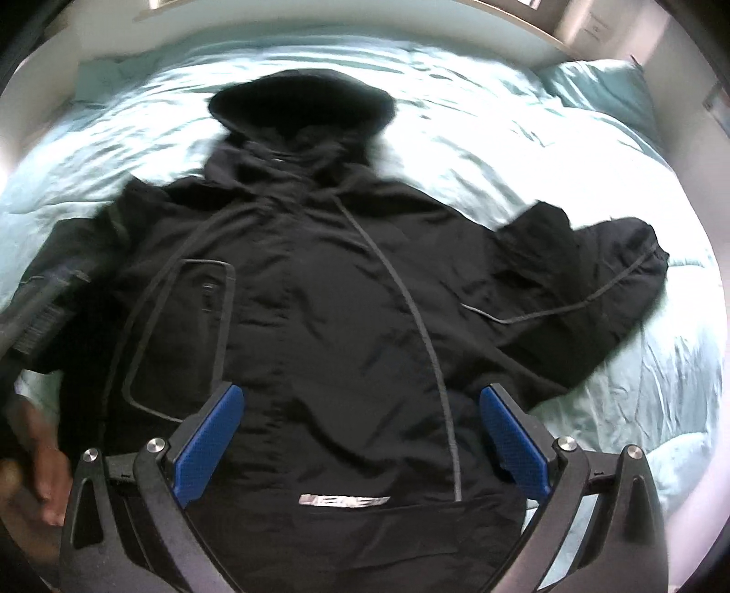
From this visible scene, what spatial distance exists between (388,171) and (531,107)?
0.542 meters

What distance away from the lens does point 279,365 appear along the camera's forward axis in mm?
249

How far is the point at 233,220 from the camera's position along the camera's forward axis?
28.8cm

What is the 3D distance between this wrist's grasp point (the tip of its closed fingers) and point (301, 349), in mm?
142

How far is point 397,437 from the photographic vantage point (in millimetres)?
236

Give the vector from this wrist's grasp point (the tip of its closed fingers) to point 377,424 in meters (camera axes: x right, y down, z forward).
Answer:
(0.012, 0.071, 0.111)

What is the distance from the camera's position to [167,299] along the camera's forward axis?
24.7cm

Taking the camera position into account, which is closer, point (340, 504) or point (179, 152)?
point (340, 504)

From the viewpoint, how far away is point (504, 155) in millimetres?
416

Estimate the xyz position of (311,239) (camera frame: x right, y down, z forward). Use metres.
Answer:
(-0.056, -0.073, 0.298)

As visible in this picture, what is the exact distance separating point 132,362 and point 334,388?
216 millimetres

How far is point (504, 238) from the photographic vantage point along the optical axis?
30.7cm

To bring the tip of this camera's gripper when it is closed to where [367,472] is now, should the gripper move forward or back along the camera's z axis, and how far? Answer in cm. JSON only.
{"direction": "forward", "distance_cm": 9.0}

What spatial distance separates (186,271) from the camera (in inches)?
10.26

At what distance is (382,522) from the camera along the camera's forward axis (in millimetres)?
196

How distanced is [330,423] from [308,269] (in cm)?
15.3

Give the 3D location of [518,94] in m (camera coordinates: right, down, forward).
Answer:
(0.411, -0.562, 0.498)

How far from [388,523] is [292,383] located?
160 mm

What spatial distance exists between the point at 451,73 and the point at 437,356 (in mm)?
658

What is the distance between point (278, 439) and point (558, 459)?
22.5 centimetres

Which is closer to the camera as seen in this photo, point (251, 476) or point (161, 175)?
point (251, 476)

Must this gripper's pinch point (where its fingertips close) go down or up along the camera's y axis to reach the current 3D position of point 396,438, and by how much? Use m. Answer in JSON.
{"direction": "down", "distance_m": 0.084}

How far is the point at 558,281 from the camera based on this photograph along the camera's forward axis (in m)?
0.247

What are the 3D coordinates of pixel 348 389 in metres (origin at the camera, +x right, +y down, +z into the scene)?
(-0.013, 0.076, 0.251)

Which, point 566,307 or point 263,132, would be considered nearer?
point 566,307
